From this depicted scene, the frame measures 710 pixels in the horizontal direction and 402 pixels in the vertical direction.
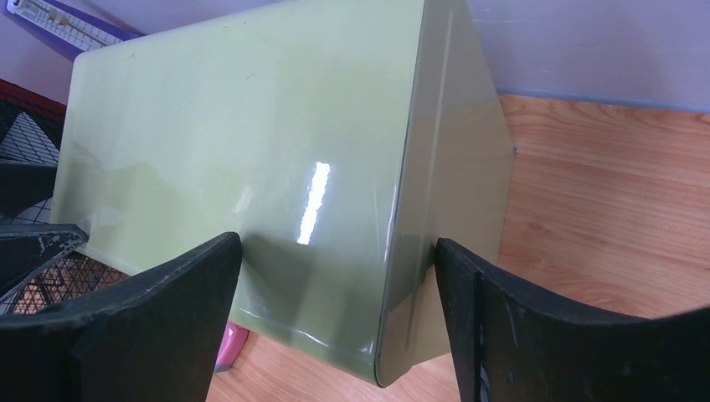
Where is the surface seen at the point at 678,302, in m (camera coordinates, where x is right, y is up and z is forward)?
(0.197, -0.063, 0.215)

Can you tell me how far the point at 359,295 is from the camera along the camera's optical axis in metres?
0.117

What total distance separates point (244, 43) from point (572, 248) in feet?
0.799

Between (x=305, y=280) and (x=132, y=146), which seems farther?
(x=132, y=146)

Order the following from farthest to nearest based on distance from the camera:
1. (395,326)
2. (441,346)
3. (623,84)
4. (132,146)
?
(623,84) > (132,146) > (441,346) > (395,326)

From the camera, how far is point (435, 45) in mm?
125

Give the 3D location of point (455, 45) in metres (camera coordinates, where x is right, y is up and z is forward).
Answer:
(0.040, 0.059, 0.138)

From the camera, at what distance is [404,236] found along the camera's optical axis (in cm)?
11.9

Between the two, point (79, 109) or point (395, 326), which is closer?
point (395, 326)

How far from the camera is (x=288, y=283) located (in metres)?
0.132

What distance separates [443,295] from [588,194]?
0.182m

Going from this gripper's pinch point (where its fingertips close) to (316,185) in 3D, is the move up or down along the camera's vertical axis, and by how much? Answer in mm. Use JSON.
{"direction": "up", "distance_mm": 23}

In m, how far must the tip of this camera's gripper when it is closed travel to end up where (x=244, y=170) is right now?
0.050

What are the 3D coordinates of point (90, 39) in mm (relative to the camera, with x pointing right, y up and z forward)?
(-373, 228, 509)

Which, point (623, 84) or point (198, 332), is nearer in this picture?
point (198, 332)

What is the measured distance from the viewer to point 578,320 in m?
0.060

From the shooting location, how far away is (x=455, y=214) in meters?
0.161

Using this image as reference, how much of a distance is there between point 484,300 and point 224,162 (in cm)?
12.0

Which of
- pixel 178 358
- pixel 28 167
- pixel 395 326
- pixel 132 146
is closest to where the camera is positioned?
pixel 178 358

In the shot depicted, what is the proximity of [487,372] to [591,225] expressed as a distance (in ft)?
0.674

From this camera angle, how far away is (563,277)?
9.71 inches

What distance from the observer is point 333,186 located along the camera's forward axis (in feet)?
0.416

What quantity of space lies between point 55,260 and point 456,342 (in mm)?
238

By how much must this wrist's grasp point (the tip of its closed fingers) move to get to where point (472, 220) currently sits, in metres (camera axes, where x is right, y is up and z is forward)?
(0.070, 0.006, 0.041)

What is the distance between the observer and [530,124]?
28.3 cm

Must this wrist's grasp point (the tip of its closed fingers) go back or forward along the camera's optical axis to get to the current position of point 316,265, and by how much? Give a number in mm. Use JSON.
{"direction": "back", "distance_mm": 23}

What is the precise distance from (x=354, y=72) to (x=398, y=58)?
0.017 m
